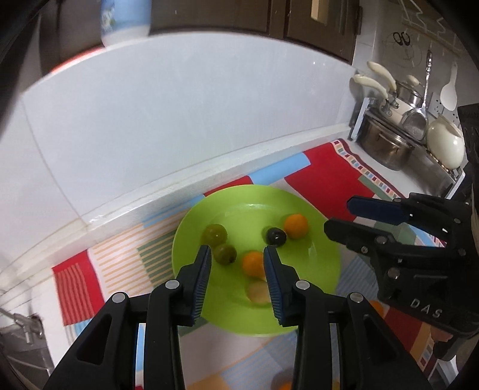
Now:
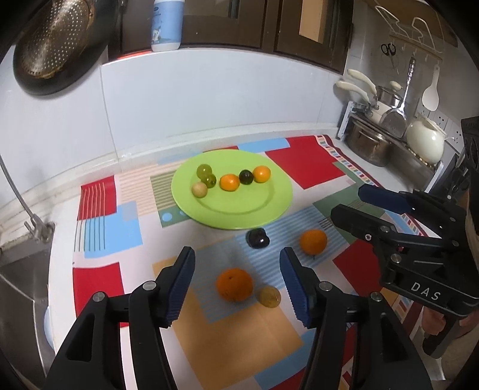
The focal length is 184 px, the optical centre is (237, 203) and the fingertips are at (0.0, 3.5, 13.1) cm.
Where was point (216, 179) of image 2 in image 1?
[236, 254]
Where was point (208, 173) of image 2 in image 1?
[223, 242]
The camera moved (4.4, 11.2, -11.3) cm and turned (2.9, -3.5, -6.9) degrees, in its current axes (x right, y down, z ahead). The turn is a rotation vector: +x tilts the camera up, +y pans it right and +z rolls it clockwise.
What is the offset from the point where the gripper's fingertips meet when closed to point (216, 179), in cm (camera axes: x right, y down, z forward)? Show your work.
In image 1: (236, 254)
Lens distortion: small
Without the rotation = (236, 254) rotated by (-2.9, 3.5, 6.9) degrees = (241, 264)
Parallax in y = 264 − 179 = 85 px
Pixels from centre = 264 − 203 = 61 px
Depth = (focal length × move down − pixels from centre × move ahead) ÷ parallax = (184 × 11.2 − 61 × (-11.3)) ÷ 85 = (2060.8 − (-689.3)) ÷ 85 = 2750.1 ÷ 85 = 32.4 cm
Right of the camera = (x − centre x) × depth ÷ focal length = (216 − 237) × 32.4 ÷ 184 = -3.7 cm
Down from the camera = (y − centre y) × depth ÷ focal length = (179 − 203) × 32.4 ÷ 184 = -4.2 cm
Offset = (right, down, depth) − fingertips = (-3.7, -4.2, 32.4) − (0.0, 3.5, 13.1) = (-3.7, -7.7, 19.3) cm
Between the fingers? no
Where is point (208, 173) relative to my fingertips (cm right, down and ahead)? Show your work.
In image 1: (223, 242)
Lens distortion: small
Without the rotation = (223, 242) rotated by (-2.9, 3.5, 6.9) degrees = (229, 250)
Parallax in y = 250 − 173 = 77 px
Pixels from centre = 250 − 203 = 47 px
Depth = (focal length × move down − pixels from centre × move ahead) ÷ parallax = (184 × 11.2 − 47 × (-11.3)) ÷ 77 = (2060.8 − (-531.1)) ÷ 77 = 2591.9 ÷ 77 = 33.7 cm
Right of the camera = (x − centre x) × depth ÷ focal length = (208 − 237) × 33.7 ÷ 184 = -5.3 cm
Down from the camera = (y − centre y) × depth ÷ focal length = (173 − 203) × 33.7 ÷ 184 = -5.5 cm
Offset = (right, down, depth) − fingertips = (-5.3, -5.5, 33.7) − (0.0, 3.5, 13.1) = (-5.3, -9.0, 20.6) cm
Between the fingers? no
